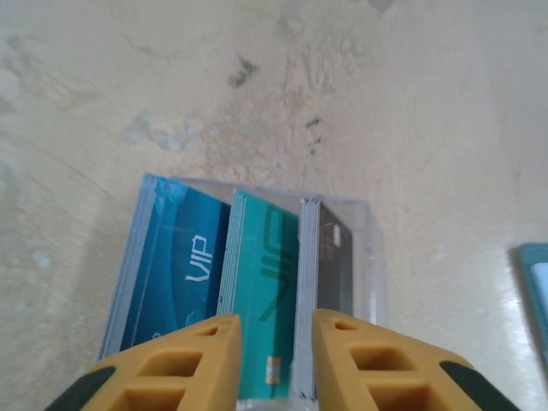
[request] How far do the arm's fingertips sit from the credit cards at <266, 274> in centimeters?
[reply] Around 6.2 cm.
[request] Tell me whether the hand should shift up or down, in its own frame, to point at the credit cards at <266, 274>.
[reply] Down.
